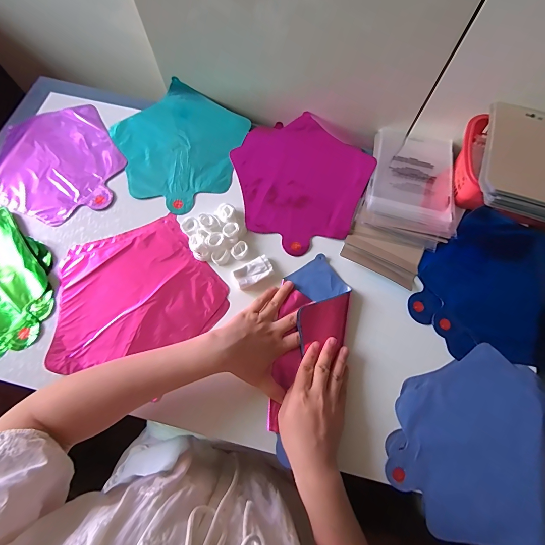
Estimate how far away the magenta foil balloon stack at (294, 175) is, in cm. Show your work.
Edge pixels: (230, 152), (348, 233)
Actual span ≈ 24.1 cm
Span in pixels = √((348 - 230)² + (233 - 152)²) = 143 px
Focal length ≈ 300 px
Distance = focal length × actual span / span in pixels = 300 × 24.1 / 143 = 50.6 cm
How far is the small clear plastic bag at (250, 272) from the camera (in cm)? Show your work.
Edge pixels: (235, 281), (270, 262)
Actual span ≈ 5.8 cm
Span in pixels = √((270 - 235)² + (281 - 262)²) = 40 px
Distance = focal length × actual span / span in pixels = 300 × 5.8 / 40 = 43.5 cm
